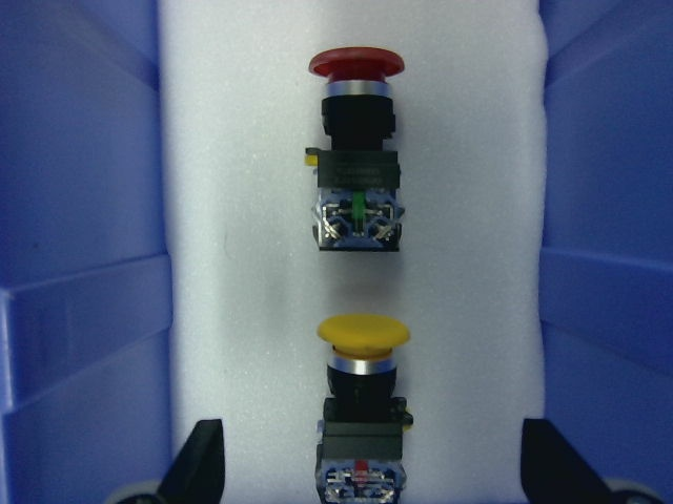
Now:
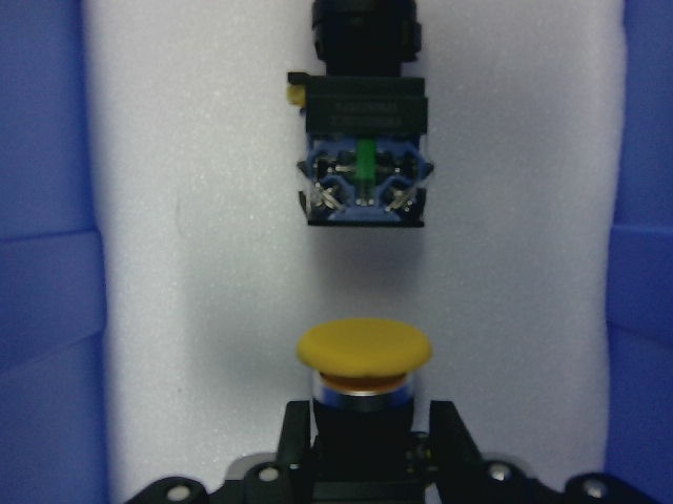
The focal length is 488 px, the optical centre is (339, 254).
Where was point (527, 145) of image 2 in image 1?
[477, 190]
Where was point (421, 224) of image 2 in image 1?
[397, 249]
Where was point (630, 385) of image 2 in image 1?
[554, 365]
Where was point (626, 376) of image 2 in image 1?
[552, 358]
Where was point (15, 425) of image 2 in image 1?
[124, 384]
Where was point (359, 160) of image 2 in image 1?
[354, 205]
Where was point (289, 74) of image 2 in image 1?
[306, 148]
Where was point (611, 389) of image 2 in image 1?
[544, 369]
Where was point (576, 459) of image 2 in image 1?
[521, 424]
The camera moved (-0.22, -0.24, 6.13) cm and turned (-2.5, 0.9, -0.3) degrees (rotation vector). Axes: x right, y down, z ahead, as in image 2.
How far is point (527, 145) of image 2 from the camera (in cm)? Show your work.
Match in image 1: (477, 190)
Lens distortion: small
Without the rotation = (477, 190) rotated by (2.5, -0.9, 0.3) degrees = (470, 169)
Shift in x = 470 - 527 = -57 px
Pixels from centre = 470 - 339 = 131 px
Depth = (focal length · move right - pixels from centre · move ahead) / shift = (488 · (-0.22) - 131 · 6.13) / (-57) = (-107.36 - 803.03) / (-57) = -910.39 / (-57) = 16.0 cm
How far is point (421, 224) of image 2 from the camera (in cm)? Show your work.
Match in image 1: (397, 249)
Lens distortion: small
Without the rotation = (397, 249) rotated by (2.5, -0.9, 0.3) degrees = (389, 228)
Shift in x = 389 - 421 = -32 px
Pixels from centre = 389 - 339 = 50 px
Depth = (focal length · move right - pixels from centre · move ahead) / shift = (488 · (-0.22) - 50 · 6.13) / (-32) = (-107.36 - 306.5) / (-32) = -413.86 / (-32) = 12.9 cm
